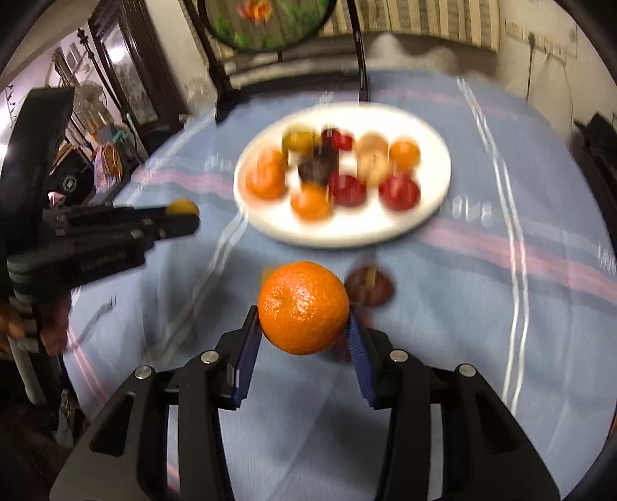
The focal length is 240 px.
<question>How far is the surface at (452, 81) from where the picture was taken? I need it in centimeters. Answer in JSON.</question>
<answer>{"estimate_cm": 36.2}</answer>
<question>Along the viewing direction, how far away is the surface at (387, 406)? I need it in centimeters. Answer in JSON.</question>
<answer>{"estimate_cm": 6.1}</answer>
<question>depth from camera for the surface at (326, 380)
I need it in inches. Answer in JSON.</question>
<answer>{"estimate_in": 6.3}</answer>
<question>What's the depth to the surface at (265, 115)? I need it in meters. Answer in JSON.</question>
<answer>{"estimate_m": 0.427}</answer>
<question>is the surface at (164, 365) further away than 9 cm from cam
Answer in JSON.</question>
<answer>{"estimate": true}</answer>
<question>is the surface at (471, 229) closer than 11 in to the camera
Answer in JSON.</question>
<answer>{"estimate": true}</answer>
